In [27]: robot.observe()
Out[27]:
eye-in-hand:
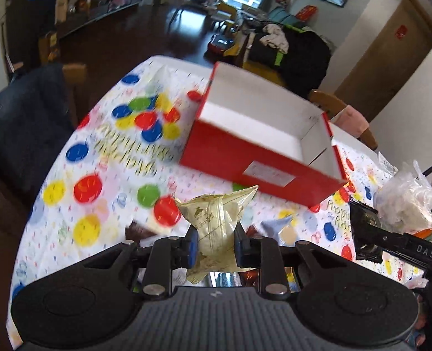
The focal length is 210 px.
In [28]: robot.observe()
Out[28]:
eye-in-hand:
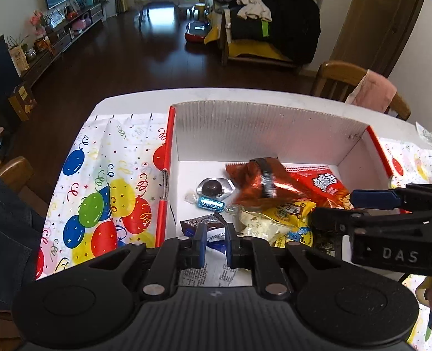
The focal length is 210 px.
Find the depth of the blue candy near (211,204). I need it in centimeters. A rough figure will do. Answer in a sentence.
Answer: The distance between the lens and the blue candy near (211,204) is 26 cm.
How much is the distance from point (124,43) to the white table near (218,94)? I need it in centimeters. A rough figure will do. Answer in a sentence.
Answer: The white table near (218,94) lies at a distance from point (124,43) of about 254 cm.
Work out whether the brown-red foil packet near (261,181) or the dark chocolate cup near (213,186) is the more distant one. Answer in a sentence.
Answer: Comparing the brown-red foil packet near (261,181) with the dark chocolate cup near (213,186), the object at greater depth is the dark chocolate cup.
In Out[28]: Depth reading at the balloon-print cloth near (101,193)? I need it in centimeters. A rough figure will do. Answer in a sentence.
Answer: The range from the camera to the balloon-print cloth near (101,193) is 27 cm.
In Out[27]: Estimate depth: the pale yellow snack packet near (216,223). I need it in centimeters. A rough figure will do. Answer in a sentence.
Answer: In camera coordinates, the pale yellow snack packet near (216,223) has a depth of 14 cm.
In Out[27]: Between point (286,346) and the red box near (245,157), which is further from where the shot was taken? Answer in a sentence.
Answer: Of the red box near (245,157) and point (286,346), the one farther from the camera is the red box near (245,157).
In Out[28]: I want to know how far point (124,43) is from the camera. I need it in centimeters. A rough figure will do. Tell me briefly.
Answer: The camera is separated from point (124,43) by 208 cm.
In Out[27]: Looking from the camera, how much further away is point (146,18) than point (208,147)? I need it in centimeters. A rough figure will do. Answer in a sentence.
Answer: Point (146,18) is farther from the camera than point (208,147) by 227 cm.
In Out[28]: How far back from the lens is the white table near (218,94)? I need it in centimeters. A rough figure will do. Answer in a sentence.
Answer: Measured from the camera, the white table near (218,94) is 40 cm away.
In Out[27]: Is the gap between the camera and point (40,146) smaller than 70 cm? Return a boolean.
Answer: true
